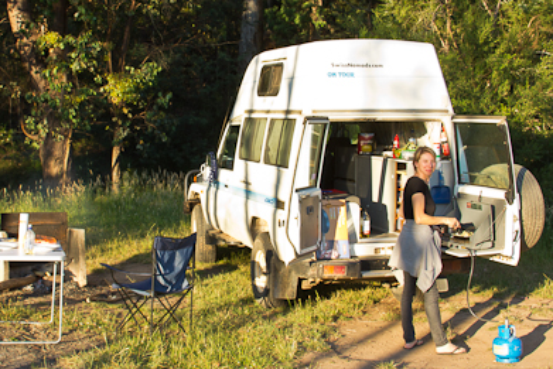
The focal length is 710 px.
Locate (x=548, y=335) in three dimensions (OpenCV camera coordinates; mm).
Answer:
(2593, 1449, 7128)

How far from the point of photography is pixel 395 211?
313 inches

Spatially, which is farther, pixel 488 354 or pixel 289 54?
pixel 289 54

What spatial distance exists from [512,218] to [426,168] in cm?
141

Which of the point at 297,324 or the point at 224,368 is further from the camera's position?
the point at 297,324

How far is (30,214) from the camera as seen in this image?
787 cm

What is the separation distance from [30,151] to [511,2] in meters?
18.0

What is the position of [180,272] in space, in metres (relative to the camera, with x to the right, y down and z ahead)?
(-0.88, 0.80, 6.42)

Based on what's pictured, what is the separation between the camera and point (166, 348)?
19.8 feet

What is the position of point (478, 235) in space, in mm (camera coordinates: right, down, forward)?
(2052, 516, 7476)

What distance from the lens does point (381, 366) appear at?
237 inches

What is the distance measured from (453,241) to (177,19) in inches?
647

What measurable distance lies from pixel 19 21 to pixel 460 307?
11417 mm

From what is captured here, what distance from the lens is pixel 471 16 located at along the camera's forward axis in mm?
13303

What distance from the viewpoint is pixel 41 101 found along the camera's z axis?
14.5m

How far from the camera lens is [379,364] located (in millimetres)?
6108

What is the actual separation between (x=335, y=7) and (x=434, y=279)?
1799 cm

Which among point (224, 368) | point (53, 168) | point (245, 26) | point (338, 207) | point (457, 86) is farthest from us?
point (245, 26)

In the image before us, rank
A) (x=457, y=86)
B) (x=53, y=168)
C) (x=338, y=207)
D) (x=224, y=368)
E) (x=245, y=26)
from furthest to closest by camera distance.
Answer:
(x=245, y=26) > (x=53, y=168) > (x=457, y=86) > (x=338, y=207) > (x=224, y=368)

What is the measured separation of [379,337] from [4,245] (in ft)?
12.0

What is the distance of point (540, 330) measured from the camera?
7.32 metres

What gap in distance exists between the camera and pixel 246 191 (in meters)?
8.20
